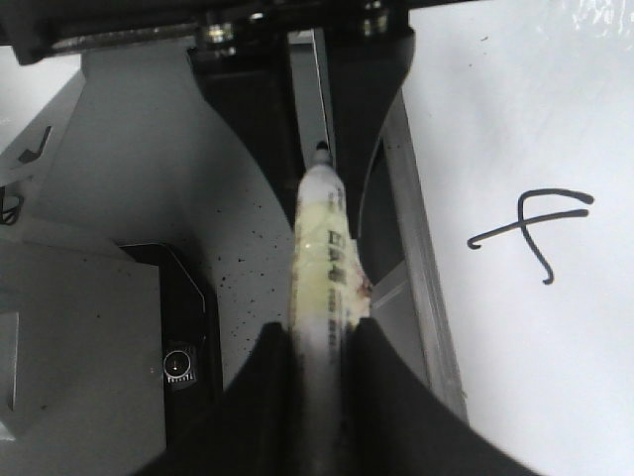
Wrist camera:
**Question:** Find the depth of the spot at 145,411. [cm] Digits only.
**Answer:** 77.2

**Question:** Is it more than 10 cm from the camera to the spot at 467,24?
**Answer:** Yep.

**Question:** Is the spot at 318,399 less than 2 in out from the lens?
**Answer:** Nope.

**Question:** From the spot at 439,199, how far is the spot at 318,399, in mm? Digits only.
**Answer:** 226

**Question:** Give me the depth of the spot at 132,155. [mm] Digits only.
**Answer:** 1233

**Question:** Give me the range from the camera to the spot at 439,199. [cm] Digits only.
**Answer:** 30.5

